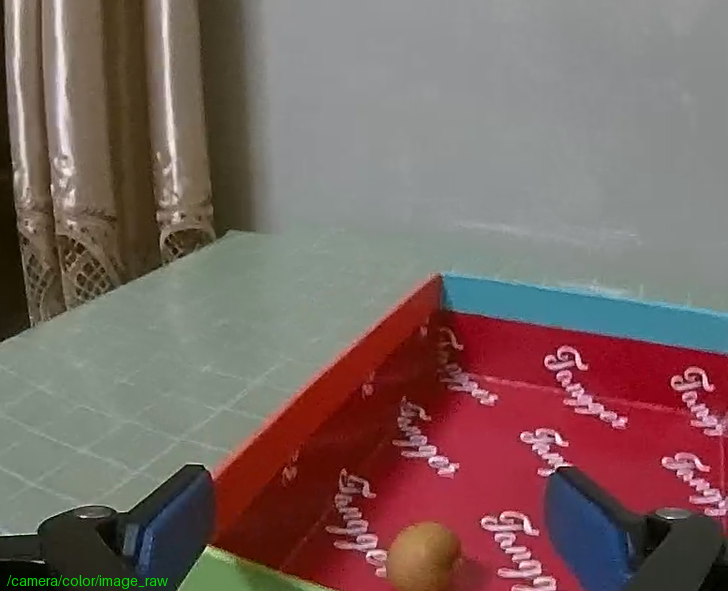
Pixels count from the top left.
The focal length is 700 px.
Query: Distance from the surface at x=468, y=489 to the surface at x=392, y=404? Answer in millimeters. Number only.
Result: 62
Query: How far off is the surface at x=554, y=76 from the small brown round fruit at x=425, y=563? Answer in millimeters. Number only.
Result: 463
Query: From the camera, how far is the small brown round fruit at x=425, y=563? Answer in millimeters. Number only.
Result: 215
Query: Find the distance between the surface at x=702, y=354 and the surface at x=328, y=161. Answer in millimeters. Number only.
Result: 452
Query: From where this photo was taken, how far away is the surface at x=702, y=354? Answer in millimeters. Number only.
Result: 324
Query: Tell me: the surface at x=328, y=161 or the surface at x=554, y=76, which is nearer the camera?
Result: surface at x=554, y=76
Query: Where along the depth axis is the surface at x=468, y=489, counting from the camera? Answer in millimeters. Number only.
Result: 287
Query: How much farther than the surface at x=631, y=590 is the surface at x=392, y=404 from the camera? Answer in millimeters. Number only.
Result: 256
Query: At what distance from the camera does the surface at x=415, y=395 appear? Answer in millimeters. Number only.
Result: 358
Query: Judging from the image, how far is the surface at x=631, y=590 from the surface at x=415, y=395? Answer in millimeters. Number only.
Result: 282
